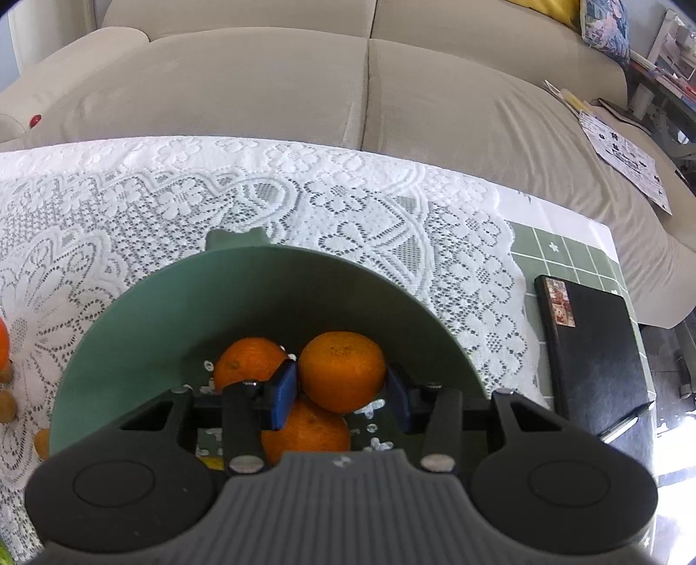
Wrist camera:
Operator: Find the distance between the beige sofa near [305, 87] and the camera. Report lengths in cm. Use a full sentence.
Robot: In camera coordinates, the beige sofa near [305, 87] has a depth of 44.9 centimeters.
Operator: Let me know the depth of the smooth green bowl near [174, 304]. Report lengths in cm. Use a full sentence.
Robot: The estimated depth of the smooth green bowl near [174, 304] from the camera is 15.1 centimeters.
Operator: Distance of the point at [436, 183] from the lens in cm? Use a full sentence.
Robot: Relative to the camera, the point at [436, 183] sits at a depth of 33.4 centimeters.
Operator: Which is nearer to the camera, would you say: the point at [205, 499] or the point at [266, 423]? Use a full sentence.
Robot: In the depth comparison of the point at [205, 499] and the point at [266, 423], the closer one is the point at [205, 499].
